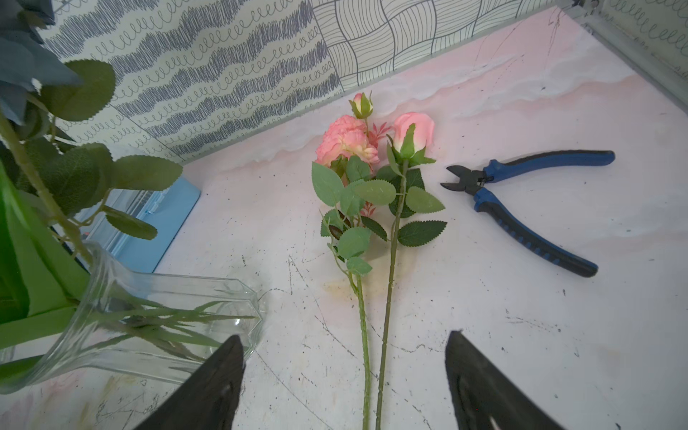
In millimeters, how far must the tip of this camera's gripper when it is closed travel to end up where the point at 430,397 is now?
175

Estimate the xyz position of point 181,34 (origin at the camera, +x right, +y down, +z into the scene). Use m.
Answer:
(-0.246, -0.254, 0.371)

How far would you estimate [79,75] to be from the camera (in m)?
0.176

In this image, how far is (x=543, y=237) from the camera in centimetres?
23.3

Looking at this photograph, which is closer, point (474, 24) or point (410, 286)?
point (410, 286)

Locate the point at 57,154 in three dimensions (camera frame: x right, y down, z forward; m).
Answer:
(-0.199, -0.036, 0.169)

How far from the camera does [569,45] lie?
1.038ft

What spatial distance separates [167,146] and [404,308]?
0.586 metres

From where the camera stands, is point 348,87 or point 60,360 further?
point 348,87

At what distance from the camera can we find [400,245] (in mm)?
283

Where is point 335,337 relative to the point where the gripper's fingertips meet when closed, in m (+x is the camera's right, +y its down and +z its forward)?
(-0.007, 0.079, 0.168)

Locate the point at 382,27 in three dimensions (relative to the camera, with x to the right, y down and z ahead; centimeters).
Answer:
(6.8, -27.5, 38.8)

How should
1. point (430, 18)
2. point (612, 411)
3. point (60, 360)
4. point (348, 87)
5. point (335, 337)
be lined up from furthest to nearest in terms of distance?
point (348, 87) > point (430, 18) > point (335, 337) > point (612, 411) > point (60, 360)

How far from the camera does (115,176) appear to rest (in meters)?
0.188

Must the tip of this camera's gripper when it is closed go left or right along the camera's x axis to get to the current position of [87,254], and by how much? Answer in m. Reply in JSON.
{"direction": "left", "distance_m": 0.181}

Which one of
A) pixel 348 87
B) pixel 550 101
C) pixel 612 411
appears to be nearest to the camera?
pixel 612 411

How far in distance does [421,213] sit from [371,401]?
7.40 inches

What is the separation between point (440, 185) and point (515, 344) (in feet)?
0.545

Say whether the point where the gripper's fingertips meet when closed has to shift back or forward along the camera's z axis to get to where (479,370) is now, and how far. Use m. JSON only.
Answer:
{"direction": "back", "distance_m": 0.022}

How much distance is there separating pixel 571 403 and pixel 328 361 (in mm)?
201

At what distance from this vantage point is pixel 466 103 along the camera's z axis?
1.105 ft

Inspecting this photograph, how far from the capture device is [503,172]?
0.259m

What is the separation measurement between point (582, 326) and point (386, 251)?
0.174 metres

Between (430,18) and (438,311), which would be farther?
(430,18)

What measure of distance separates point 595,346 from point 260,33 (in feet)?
1.714

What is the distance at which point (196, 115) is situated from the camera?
0.485 metres

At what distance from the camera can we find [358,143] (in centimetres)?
28.6
